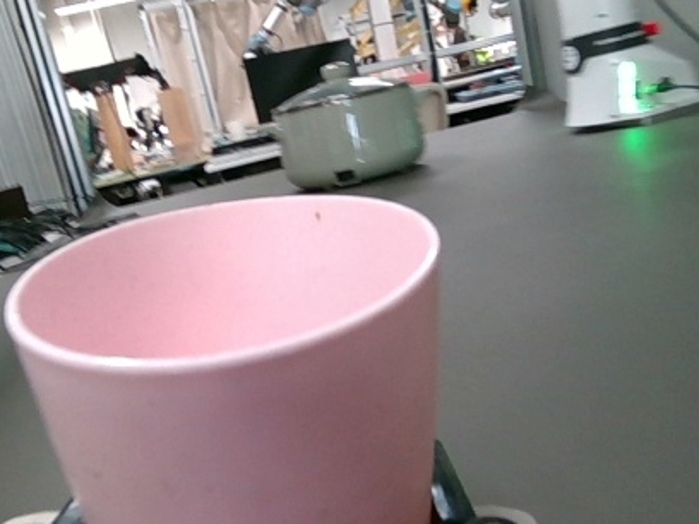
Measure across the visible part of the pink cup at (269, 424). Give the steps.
Actual span ≈ 5.5 cm
Edges: (48, 424), (434, 424)
Span in pixels = 434 − 48 = 386 px
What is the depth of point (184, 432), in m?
0.079
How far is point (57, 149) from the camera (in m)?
1.595
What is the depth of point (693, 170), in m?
0.631
